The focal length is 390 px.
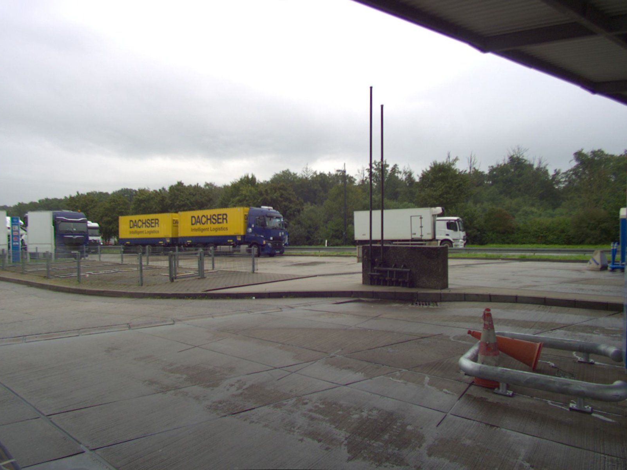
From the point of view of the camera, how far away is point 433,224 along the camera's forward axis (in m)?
36.6

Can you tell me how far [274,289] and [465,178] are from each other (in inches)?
1559

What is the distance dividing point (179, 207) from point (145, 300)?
50698mm

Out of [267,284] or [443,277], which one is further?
[267,284]

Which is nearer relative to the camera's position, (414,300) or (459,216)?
(414,300)

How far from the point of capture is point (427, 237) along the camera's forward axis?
3636 centimetres

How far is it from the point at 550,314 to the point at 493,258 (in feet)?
59.0

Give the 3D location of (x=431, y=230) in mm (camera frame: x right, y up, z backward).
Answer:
(10554, 358, -36177)

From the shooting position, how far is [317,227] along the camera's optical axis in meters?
53.9

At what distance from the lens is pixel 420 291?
31.4 ft

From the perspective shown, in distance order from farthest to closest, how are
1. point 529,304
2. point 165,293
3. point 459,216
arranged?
point 459,216
point 165,293
point 529,304

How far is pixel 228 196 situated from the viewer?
177ft

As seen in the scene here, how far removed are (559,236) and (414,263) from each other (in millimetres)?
36130

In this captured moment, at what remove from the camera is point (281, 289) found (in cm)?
989

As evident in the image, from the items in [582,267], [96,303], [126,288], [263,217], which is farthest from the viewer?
[263,217]

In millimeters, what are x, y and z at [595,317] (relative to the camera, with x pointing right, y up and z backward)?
(4890, -1398, -7204)

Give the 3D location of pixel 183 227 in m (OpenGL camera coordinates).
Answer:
(-11.79, 0.63, -34.74)

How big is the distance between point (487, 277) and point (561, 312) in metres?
7.29

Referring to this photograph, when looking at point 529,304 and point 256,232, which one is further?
point 256,232

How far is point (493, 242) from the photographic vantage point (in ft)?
137

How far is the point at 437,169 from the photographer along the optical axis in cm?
4500

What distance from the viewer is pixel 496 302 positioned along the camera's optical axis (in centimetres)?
869

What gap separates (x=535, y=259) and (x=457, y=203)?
22644mm
